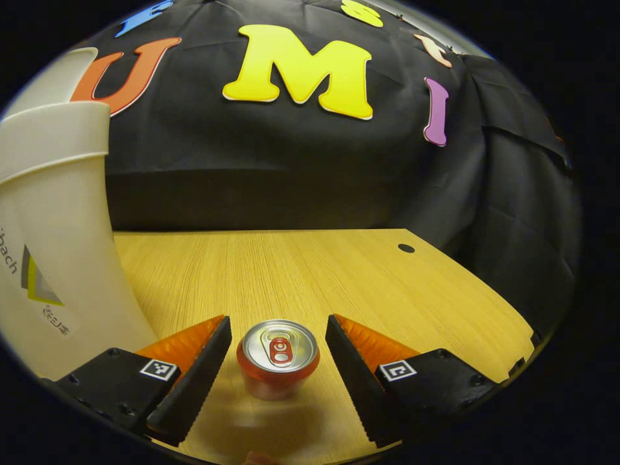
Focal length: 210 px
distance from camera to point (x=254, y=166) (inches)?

15.4in

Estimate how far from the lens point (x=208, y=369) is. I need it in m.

0.078m

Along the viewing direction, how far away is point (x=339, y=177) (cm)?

48.2cm

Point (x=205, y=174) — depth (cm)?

35.6cm

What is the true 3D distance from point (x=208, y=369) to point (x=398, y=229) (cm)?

70.1cm

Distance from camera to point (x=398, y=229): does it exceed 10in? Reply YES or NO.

YES

